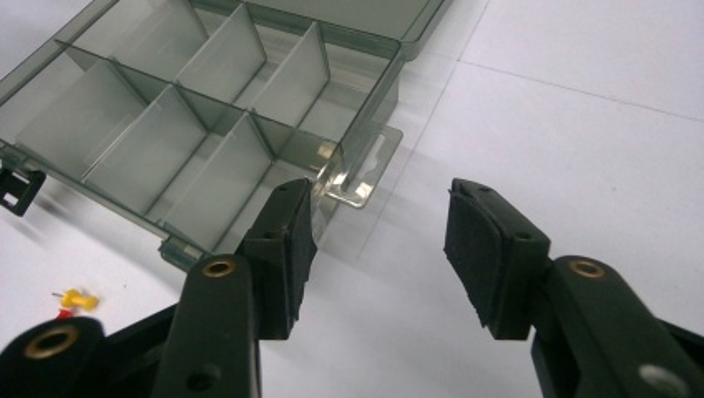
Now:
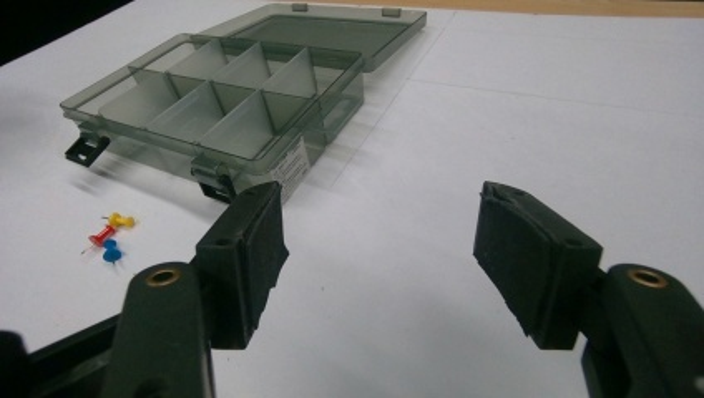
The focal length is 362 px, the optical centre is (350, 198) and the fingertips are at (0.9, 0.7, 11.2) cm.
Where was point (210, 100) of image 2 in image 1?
[180, 108]
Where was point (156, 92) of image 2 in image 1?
[109, 86]
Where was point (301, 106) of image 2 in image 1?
[313, 144]
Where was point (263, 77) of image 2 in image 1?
[255, 67]
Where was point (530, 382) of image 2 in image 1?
out of view
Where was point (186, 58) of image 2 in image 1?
[140, 25]
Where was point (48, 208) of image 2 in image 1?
out of view
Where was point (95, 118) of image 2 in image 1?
[14, 149]
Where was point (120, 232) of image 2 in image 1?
[80, 313]
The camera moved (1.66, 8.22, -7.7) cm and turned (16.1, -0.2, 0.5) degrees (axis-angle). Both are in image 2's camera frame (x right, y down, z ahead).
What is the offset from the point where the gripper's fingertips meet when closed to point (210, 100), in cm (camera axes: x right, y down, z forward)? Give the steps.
Same point in image 1: (180, 108)
Lens distortion: small
With the camera's turn undone = (180, 108) rotated by (-16.1, 0.2, -0.5) degrees = (186, 213)
Parallax in y = 213 − 100 = 113 px
Pixels from centre = 213 − 198 = 15 px
Depth = (focal length × move down − pixels from centre × move ahead) / parallax = (362 × 8.22 − 15 × (-7.7)) / 113 = (2975.64 − (-115.5)) / 113 = 3091.14 / 113 = 27.4 cm
Right of the camera = (x − centre x) × depth / focal length = (210 − 350) × 27.4 / 362 = -10.6 cm
Down from the camera = (y − centre y) × depth / focal length = (100 − 198) × 27.4 / 362 = -7.4 cm
Offset = (right, down, depth) − fingertips = (-10.6, -7.4, 27.4) − (0.9, 0.7, 11.2) = (-11.5, -8.1, 16.2) cm
Would the fingertips close on that exact spot? no
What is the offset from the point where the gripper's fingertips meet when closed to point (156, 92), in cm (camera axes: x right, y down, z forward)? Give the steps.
Same point in image 1: (109, 86)
Lens distortion: small
With the camera's turn undone = (109, 86) rotated by (-16.1, 0.2, -0.5) degrees = (121, 193)
Parallax in y = 193 − 92 = 101 px
Pixels from centre = 193 − 198 = -5 px
Depth = (focal length × move down − pixels from centre × move ahead) / parallax = (362 × 8.22 − (-5) × (-7.7)) / 101 = (2975.64 − 38.5) / 101 = 2937.14 / 101 = 29.1 cm
Right of the camera ≈ -15.7 cm
Down from the camera ≈ -8.7 cm
Offset = (right, down, depth) − fingertips = (-15.7, -8.7, 29.1) − (0.9, 0.7, 11.2) = (-16.6, -9.4, 17.9) cm
Would the fingertips close on that exact spot? no
